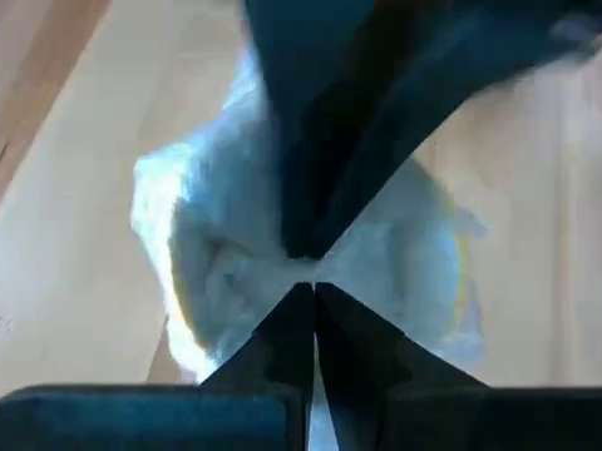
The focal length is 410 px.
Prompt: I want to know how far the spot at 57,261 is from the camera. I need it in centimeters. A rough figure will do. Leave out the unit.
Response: 19

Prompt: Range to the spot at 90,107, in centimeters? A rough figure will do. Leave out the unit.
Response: 22

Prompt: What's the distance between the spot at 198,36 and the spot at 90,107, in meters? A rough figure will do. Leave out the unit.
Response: 0.08

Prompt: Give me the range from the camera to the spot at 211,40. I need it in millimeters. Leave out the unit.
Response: 256

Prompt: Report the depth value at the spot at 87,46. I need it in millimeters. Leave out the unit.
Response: 229

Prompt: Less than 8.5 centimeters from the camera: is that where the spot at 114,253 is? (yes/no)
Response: No.

